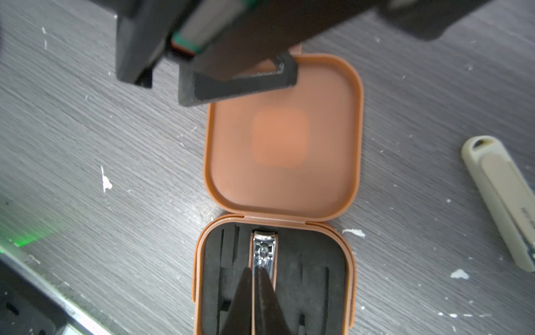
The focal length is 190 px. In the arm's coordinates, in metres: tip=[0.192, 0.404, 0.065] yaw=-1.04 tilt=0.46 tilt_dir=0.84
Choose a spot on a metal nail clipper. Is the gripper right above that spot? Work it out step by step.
Metal nail clipper: at (264, 246)
Where the gripper would land: (269, 244)
Gap right in the picture ≈ -0.003 m
Gap up in the picture ≈ -0.002 m
Picture right, in the arm's axes = (cos(yaw), sin(yaw)) = (cos(-1.04), sin(-1.04)) = (0.506, -0.862)
Picture up, in the arm's axes = (-sin(yaw), cos(yaw)) = (0.862, 0.506)
Move = gap right * picture right + gap up * picture up = -0.003 * (0.506, -0.862) + (-0.002) * (0.862, 0.506) = (-0.003, 0.002) m
Goal = tip + move = (0.192, 0.404) + (-0.003, 0.002) = (0.189, 0.406) m
Length of the move = sqrt((-0.003)^2 + 0.002^2) = 0.004 m
Lined up (within 0.02 m)? 0.004 < 0.02, so yes
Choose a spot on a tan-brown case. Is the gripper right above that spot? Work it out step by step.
Tan-brown case: at (283, 179)
Where the gripper would land: (269, 244)
Gap right in the picture ≈ 0.010 m
Gap up in the picture ≈ 0.042 m
Picture right, in the arm's axes = (cos(yaw), sin(yaw)) = (cos(-1.04), sin(-1.04)) = (0.506, -0.862)
Picture up, in the arm's axes = (-sin(yaw), cos(yaw)) = (0.862, 0.506)
Move = gap right * picture right + gap up * picture up = 0.010 * (0.506, -0.862) + 0.042 * (0.862, 0.506) = (0.041, 0.013) m
Goal = tip + move = (0.192, 0.404) + (0.041, 0.013) = (0.233, 0.417) m
Length of the move = sqrt(0.041^2 + 0.013^2) = 0.043 m
Lined up (within 0.02 m)? 0.043 >= 0.02, so no
